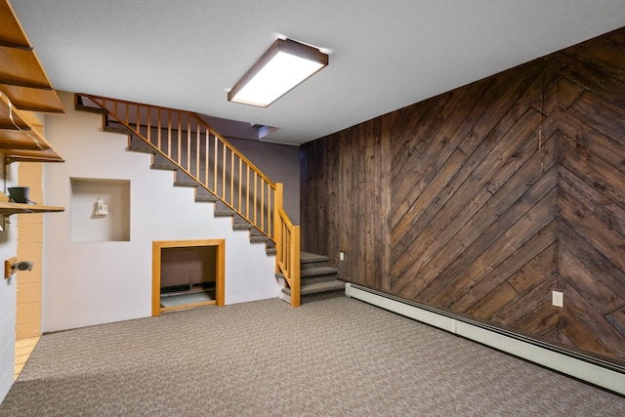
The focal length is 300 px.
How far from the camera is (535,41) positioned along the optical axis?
7.11 ft

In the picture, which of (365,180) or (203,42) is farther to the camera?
(365,180)

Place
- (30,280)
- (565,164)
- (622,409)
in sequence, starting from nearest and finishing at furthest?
(622,409), (565,164), (30,280)

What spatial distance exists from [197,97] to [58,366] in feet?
8.74

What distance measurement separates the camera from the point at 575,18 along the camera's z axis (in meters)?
1.90

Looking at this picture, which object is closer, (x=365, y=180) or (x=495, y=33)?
(x=495, y=33)

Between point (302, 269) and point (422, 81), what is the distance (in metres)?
2.82

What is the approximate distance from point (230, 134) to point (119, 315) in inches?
115

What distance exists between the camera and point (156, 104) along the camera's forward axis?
3.47m

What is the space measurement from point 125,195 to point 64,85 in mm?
1334

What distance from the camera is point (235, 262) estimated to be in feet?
13.0

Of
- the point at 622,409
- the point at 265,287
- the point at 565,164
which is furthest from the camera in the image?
the point at 265,287

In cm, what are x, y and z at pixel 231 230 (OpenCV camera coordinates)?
(-104, 29, 394)

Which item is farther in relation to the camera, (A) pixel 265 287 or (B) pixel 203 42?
(A) pixel 265 287

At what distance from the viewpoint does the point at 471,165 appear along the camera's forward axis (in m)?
2.89

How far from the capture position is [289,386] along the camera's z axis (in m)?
2.06

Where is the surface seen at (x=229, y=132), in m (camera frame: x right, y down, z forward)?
(-1.32, -1.21, 4.82)

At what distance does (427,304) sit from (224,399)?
89.8 inches

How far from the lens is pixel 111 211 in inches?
146

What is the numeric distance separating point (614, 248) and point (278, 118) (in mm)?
3453

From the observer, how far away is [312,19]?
193 cm

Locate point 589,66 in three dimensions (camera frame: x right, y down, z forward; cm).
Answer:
(196, -100, 216)

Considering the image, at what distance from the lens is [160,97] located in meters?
3.24
